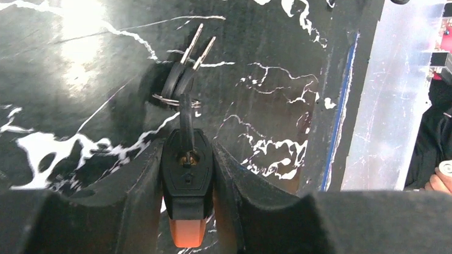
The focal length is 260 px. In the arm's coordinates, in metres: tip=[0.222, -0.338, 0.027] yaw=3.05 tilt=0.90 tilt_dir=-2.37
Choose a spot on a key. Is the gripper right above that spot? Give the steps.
Key: pixel (185, 115)
Going straight down, the gripper lands at: (174, 140)
Offset right in the image ≈ -0.013 m, ignoring height (the point only appears right of the landing spot because of the viewpoint)
Offset up in the image ≈ 0.023 m
Image right, in the arm's axes = (cos(yaw), sin(yaw)) = (cos(3.05), sin(3.05)) = (-0.996, 0.091)
Image up, in the arm's axes = (-sin(yaw), cos(yaw)) = (-0.091, -0.996)
Move = offset right × image right + offset up × image up = -0.013 × (-0.996, 0.091) + 0.023 × (-0.091, -0.996) = (0.011, -0.024) m
Goal = tip + move = (0.222, -0.338) + (0.011, -0.024) = (0.233, -0.362) m
Distance to move = √(0.011² + (-0.024)²) = 0.026 m
Lined up (within 0.02 m)? 0.026 ≥ 0.02, so no
